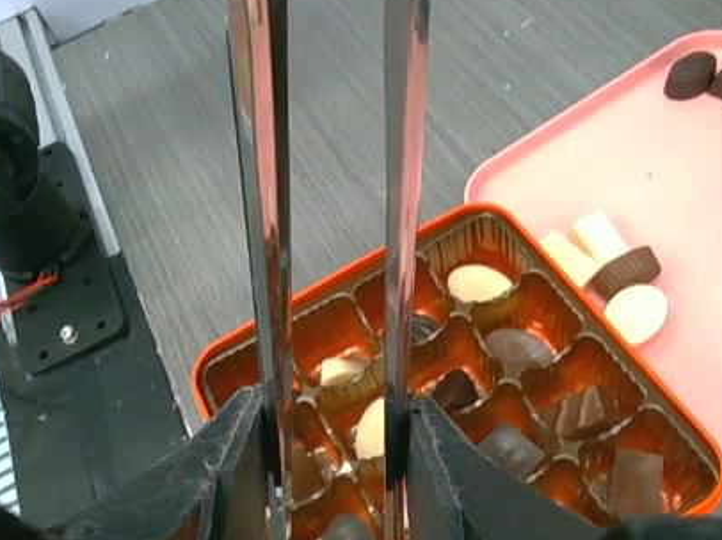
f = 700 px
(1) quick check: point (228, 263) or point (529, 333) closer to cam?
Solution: point (529, 333)
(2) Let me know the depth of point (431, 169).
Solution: 46.1 centimetres, roughly.
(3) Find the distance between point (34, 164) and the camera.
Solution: It's roughly 39.8 centimetres from the lens.
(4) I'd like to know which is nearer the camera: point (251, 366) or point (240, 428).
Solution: Pretty sure it's point (240, 428).
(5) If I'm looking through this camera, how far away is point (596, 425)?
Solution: I'd estimate 31.3 centimetres.
